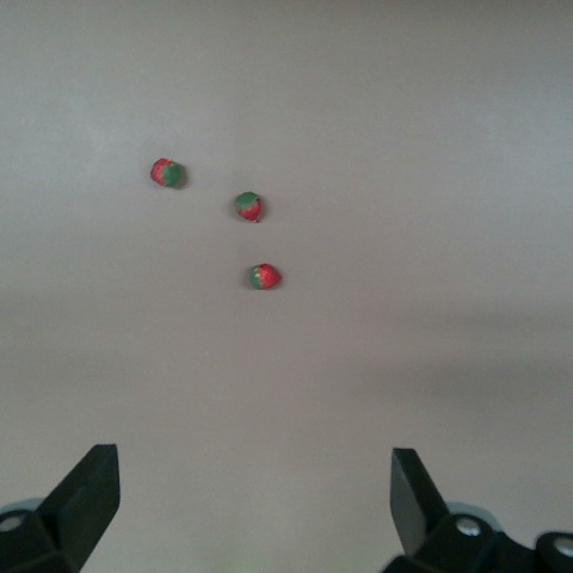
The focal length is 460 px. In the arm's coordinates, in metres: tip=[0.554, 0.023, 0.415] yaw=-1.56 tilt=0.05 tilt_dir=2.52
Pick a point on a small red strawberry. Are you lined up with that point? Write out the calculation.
Small red strawberry: pixel (264, 275)
Spot straight below the gripper: (288, 282)
Gap right in the image ~ -0.028 m
Gap up in the image ~ 0.012 m
Image right, in the arm's axes = (cos(yaw), sin(yaw)) = (cos(-1.56), sin(-1.56)) = (0.011, -1.000)
Image up, in the arm's axes = (-sin(yaw), cos(yaw)) = (1.000, 0.011)
Move = gap right * image right + gap up * image up = -0.028 * (0.011, -1.000) + 0.012 * (1.000, 0.011) = (0.012, 0.028) m
Goal = tip + move = (0.554, 0.023) + (0.012, 0.028) = (0.566, 0.051) m
Distance to move = sqrt(0.012**2 + 0.028**2) = 0.030 m
Lined up (within 0.02 m)? 0.030 >= 0.02, so no
